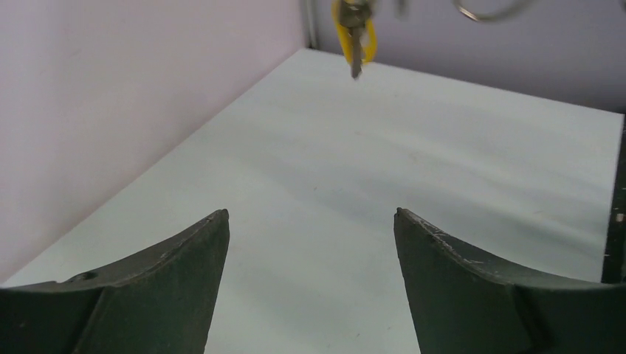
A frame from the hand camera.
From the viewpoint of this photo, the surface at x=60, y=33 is 43.8 cm away.
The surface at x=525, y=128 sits 55.7 cm from the camera.
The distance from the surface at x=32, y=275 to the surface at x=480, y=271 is 63.5 cm.
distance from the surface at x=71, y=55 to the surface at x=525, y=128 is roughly 73.9 cm
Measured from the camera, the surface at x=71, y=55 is 45.6 cm away.
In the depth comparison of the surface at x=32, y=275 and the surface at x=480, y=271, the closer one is the surface at x=480, y=271.
